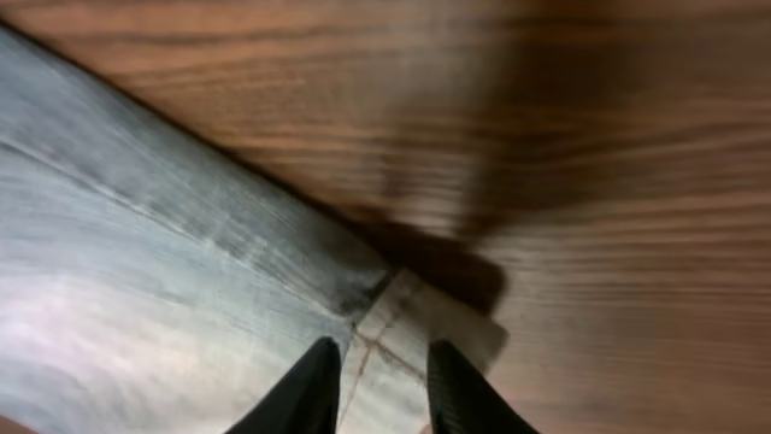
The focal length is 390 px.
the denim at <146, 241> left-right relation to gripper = left
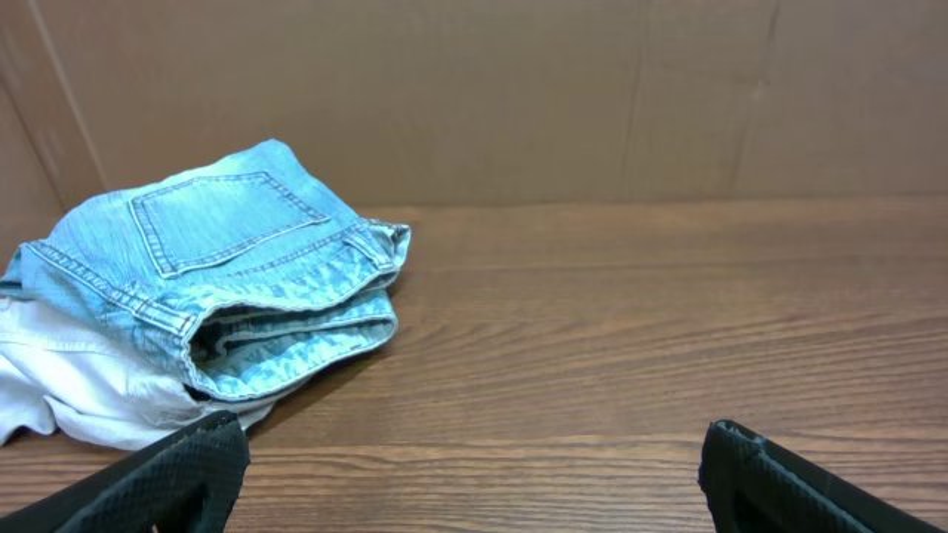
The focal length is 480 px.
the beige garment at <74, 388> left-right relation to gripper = left
